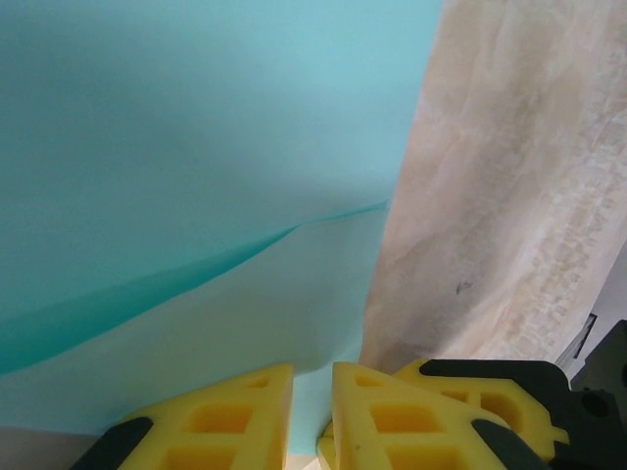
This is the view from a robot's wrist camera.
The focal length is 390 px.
Relative to the camera, the spot at pixel column 124, row 385 sits at a depth of 2.4 inches.
Of the spot at pixel column 62, row 59 and the spot at pixel column 283, row 448, the camera is closer to the spot at pixel column 62, row 59.
Of the spot at pixel column 246, row 394 and the spot at pixel column 584, row 258, the camera is farther from the spot at pixel column 584, row 258.
From the lens, the spot at pixel column 510, row 415 is about 3.4 inches away.
Seen from the camera, the spot at pixel column 385, row 16 lies at a depth of 2.8 inches.
